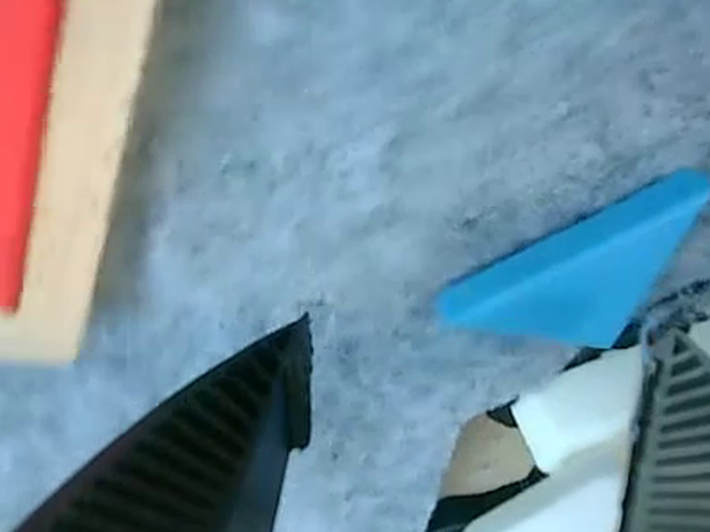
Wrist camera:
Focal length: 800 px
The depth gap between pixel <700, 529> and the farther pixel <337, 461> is 0.086 m.
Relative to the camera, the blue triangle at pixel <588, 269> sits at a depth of 0.133 m.
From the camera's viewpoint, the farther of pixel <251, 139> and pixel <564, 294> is pixel <564, 294>.
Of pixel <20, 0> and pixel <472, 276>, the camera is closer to pixel <20, 0>.
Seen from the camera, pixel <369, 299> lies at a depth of 0.136 m.
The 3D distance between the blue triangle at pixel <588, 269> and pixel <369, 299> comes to 0.037 m.
